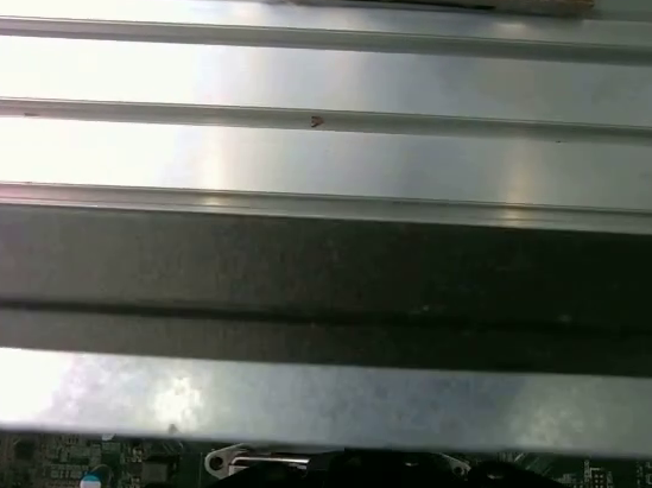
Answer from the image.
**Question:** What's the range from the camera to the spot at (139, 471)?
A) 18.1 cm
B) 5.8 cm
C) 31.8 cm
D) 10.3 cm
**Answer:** A

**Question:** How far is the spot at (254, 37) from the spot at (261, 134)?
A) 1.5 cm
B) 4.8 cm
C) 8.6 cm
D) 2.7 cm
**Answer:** B

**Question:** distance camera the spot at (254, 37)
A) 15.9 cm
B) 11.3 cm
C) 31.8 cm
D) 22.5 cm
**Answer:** D

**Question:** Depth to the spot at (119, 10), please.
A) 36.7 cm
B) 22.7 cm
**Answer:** B

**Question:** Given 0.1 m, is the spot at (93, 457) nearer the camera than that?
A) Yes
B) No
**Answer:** B

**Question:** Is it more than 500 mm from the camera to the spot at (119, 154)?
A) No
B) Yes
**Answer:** A

